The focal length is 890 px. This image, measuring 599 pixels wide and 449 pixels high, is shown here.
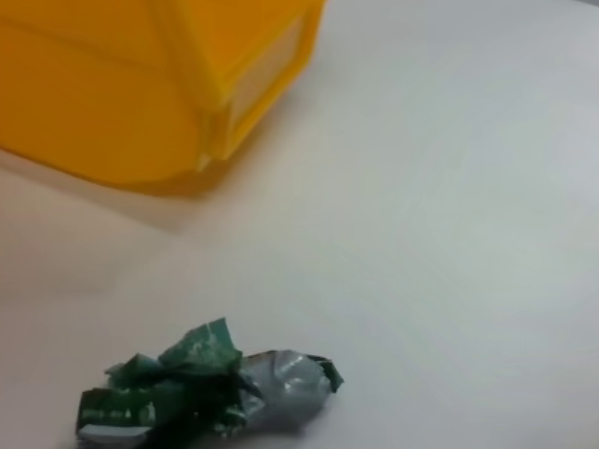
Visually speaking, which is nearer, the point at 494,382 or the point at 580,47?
the point at 494,382

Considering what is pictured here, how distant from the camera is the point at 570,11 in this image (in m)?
0.629

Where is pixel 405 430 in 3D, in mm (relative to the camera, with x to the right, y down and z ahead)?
(33, 64, 279)

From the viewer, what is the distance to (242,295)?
0.316m

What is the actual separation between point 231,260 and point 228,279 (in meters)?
0.011

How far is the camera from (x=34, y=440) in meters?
0.248

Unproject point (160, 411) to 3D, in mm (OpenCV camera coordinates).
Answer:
(-38, 51, 242)

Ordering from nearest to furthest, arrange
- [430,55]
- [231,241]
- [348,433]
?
[348,433] → [231,241] → [430,55]

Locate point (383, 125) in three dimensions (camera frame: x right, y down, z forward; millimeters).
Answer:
(41, -49, 441)

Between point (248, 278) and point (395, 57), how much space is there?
0.230 meters

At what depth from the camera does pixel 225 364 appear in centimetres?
24.6

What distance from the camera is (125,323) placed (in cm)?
29.3

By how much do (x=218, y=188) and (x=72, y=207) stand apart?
0.200ft

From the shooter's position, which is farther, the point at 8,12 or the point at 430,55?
the point at 430,55

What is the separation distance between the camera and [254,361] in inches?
10.26

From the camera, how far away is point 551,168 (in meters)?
0.437

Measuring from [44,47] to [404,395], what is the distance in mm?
175

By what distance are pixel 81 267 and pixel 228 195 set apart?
77 millimetres

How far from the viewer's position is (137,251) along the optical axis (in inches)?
12.79

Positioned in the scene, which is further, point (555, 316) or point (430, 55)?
point (430, 55)

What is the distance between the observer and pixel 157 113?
31.8cm

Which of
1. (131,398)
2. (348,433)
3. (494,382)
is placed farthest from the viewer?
(494,382)

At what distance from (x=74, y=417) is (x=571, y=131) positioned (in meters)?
0.318
